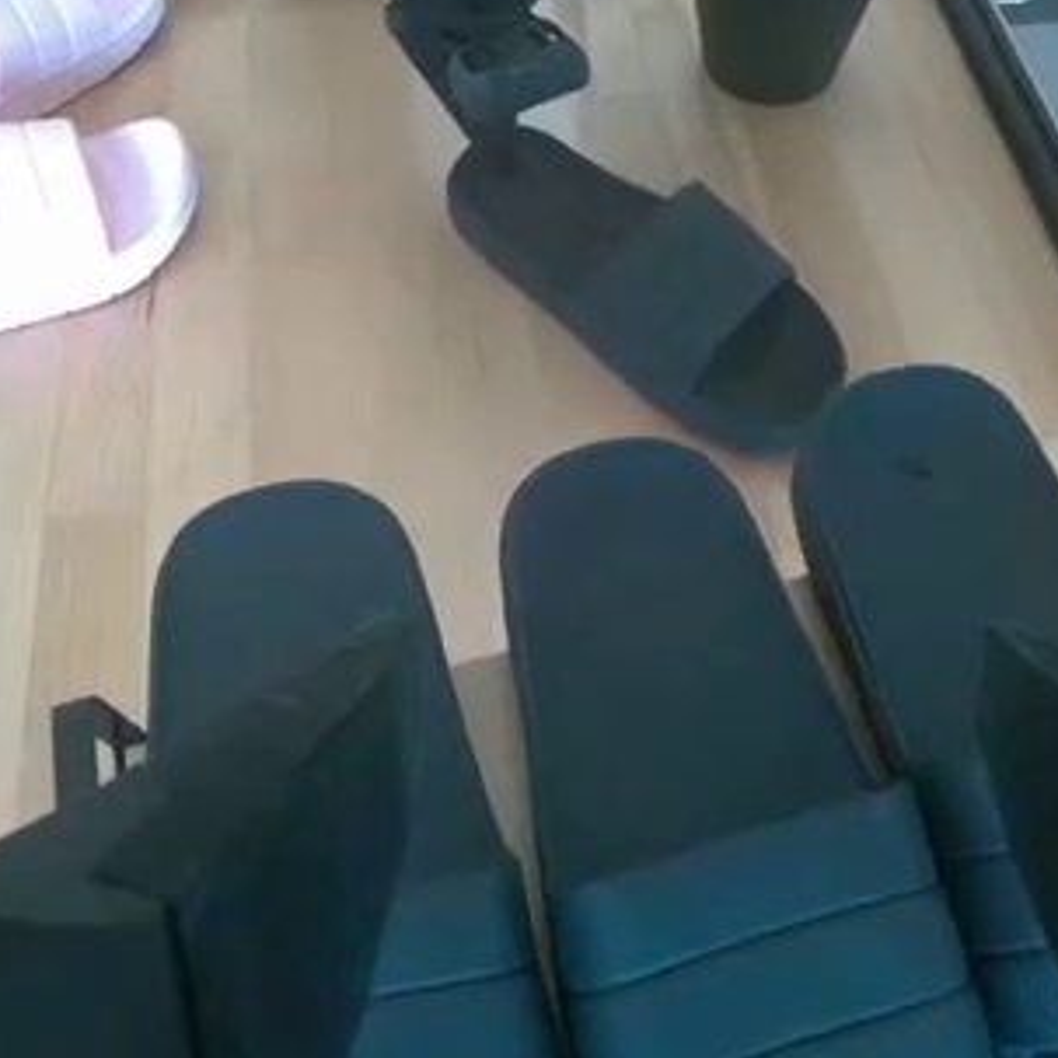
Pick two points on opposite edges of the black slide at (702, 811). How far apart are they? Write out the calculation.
True size ≈ 8.3 cm
Edges: (539, 845), (875, 777)
Size in pixels = √((875 − 539)² + (845 − 777)²) = 343 px
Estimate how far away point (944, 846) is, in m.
0.266
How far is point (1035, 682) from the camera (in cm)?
9.4
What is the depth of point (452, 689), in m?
0.295
